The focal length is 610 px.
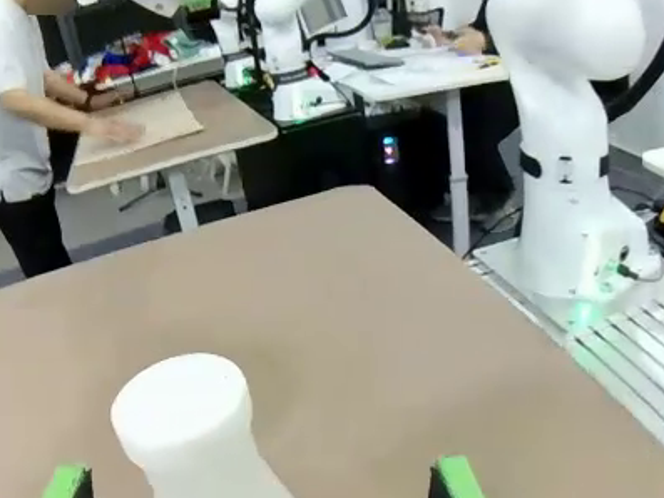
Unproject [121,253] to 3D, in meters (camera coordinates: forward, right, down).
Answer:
(0.772, -0.279, 0.003)

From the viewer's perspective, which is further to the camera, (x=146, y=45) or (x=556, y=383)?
(x=146, y=45)

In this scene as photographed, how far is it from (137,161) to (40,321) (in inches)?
41.33

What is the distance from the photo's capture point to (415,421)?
41.7 cm

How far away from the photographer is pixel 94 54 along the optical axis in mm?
4078

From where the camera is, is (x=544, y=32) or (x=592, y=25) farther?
(x=544, y=32)

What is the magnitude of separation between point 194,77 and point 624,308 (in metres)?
3.226

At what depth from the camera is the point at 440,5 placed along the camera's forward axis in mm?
4454

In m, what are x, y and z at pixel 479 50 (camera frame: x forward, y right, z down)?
(2.193, 0.570, -0.759)

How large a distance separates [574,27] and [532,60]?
0.108m

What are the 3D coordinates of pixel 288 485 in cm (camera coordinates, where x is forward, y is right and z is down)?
(37.8, -2.7, 15.6)

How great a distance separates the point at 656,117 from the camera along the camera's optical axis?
2733 mm

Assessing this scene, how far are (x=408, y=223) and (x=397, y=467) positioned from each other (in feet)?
1.222

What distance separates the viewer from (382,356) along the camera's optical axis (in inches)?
19.34

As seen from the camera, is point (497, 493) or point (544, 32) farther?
point (544, 32)

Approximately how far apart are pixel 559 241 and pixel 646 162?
0.459m

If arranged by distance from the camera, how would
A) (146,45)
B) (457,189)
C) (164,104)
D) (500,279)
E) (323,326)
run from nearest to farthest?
(323,326), (500,279), (457,189), (164,104), (146,45)

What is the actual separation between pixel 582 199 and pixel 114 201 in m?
3.576

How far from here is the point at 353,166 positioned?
1.959m

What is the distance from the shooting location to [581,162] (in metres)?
0.679

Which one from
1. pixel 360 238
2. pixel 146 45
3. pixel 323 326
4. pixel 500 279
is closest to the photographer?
pixel 323 326

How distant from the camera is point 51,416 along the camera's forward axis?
0.476 m

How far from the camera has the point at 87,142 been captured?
1.933 metres
